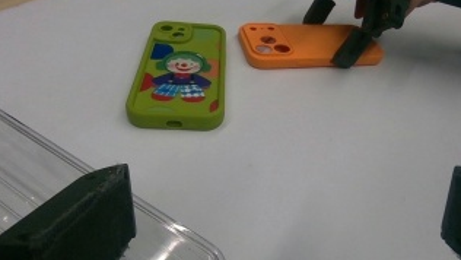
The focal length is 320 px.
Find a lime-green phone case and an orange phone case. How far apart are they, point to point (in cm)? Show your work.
Lime-green phone case: at (174, 100), depth ~ 25.1 cm
Orange phone case: at (279, 46), depth ~ 32.9 cm
Gap in the image plane ~ 11.2 cm
Depth gap = 32.9 - 25.1 = 7.8 cm
Distance = sqrt(gap in the image plane**2 + depth gap**2) = sqrt(11.2**2 + 7.8**2) = 13.6 cm
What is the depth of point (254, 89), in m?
0.291
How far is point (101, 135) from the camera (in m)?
0.233
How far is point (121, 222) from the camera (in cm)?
7.9
